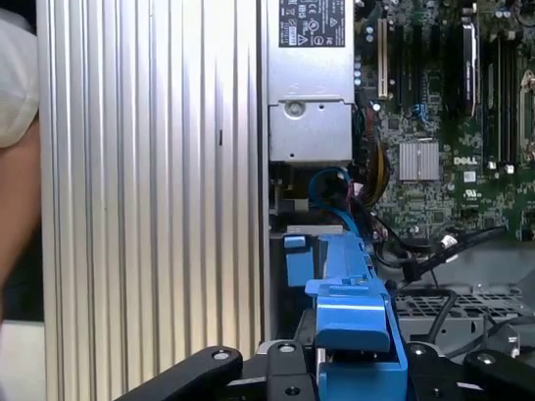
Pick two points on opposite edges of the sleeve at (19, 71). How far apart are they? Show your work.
True size ~ 14.7 cm
Edges: (19, 27), (19, 140)
Size in the image = 140 - 27 = 113 px
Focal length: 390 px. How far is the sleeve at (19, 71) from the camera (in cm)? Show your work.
Depth = focal length * true size / size in the image = 390 * 14.7 / 113 = 50.7 cm
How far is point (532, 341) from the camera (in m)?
0.362
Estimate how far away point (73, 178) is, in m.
0.465
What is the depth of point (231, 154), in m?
0.462
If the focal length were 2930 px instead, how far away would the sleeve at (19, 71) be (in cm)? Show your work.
Depth = focal length * true size / size in the image = 2930 * 14.7 / 113 = 381.2 cm
